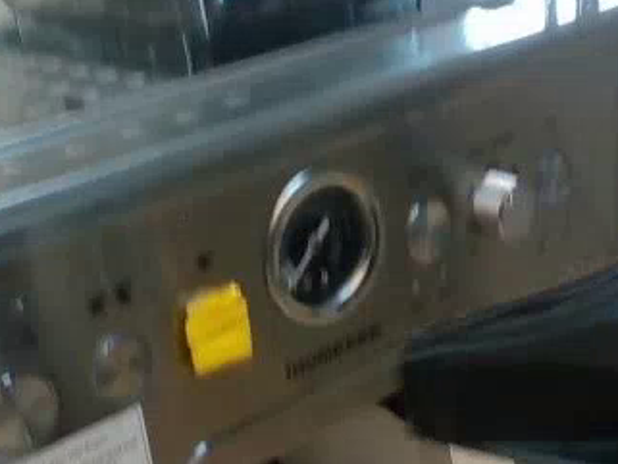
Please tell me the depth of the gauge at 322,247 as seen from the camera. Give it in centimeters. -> 34 centimeters.
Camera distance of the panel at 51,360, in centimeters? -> Depth: 28 centimeters.
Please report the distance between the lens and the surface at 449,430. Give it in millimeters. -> Roughly 278 millimeters from the viewpoint.
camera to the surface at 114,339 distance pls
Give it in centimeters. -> I'd estimate 30 centimeters.
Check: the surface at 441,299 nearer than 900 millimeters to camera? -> yes
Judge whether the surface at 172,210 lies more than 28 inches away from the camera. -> no
